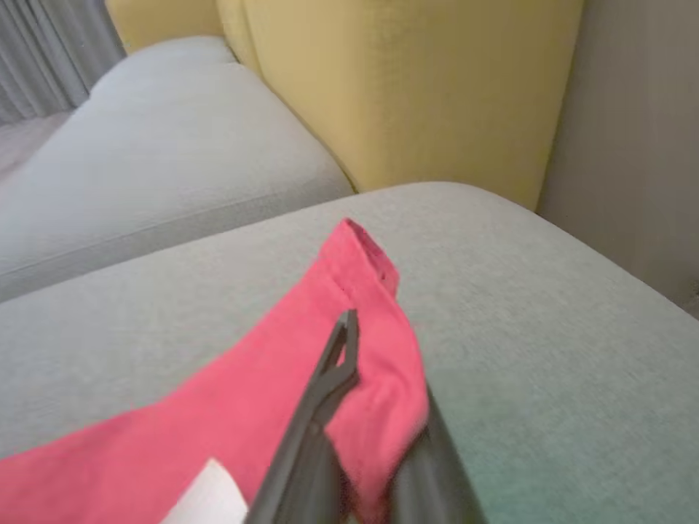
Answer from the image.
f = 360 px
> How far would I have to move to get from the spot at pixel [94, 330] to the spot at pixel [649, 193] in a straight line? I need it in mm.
625 mm
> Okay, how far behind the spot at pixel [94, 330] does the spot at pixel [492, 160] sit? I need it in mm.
274 mm
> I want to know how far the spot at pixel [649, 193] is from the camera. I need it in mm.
457 mm
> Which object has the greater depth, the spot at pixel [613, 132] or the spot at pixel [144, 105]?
The spot at pixel [144, 105]
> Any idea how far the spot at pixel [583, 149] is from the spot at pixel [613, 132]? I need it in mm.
47 mm
